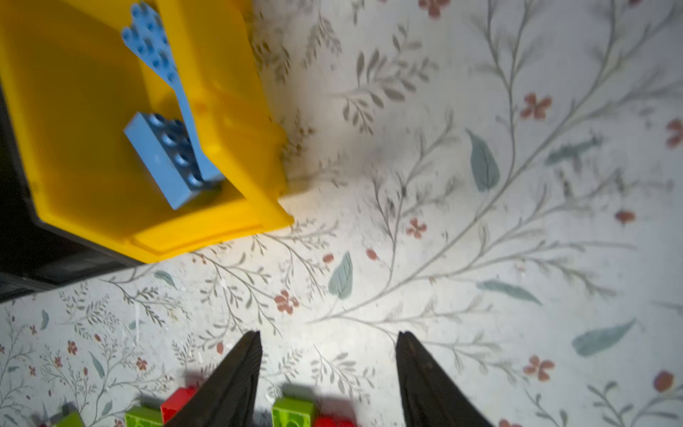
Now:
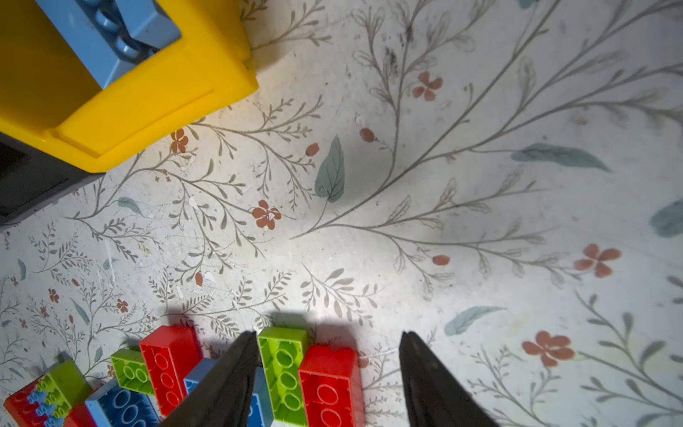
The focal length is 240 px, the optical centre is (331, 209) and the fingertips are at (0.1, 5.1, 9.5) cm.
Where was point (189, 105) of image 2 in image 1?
[240, 232]
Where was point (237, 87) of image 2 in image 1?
[278, 224]
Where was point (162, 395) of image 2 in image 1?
out of view
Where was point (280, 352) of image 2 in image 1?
[289, 422]
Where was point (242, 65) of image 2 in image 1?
[281, 205]
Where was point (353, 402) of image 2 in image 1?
out of view
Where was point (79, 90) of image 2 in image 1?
[148, 203]
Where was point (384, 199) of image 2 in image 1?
[382, 303]
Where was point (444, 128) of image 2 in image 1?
[428, 259]
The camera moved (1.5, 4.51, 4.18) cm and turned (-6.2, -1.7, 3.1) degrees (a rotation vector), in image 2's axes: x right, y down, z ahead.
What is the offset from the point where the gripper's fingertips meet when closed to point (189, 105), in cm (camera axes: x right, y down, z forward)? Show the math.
Match in image 1: (240, 232)
Lens distortion: small, but non-square pixels can throw off triangulation
Depth by eye ≈ 11.0 cm
Right of the camera ≈ -6.5 cm
Down from the camera ≈ -4.4 cm
From the fingertips = (right, down, depth) - fingertips = (-6.5, -4.4, 11.0) - (0.1, 5.1, 9.5) = (-6.6, -9.5, 1.5) cm
Would closing now pinch that exact spot? no
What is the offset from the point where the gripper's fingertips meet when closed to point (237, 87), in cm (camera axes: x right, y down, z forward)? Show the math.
Match in image 1: (278, 224)
Lens distortion: small, but non-square pixels can throw off triangulation
Depth by eye ≈ 10.5 cm
Right of the camera ≈ -4.1 cm
Down from the camera ≈ -5.0 cm
From the fingertips = (right, down, depth) - fingertips = (-4.1, -5.0, 10.5) - (0.1, 5.1, 9.5) = (-4.2, -10.1, 1.0) cm
Would closing now pinch that exact spot? no
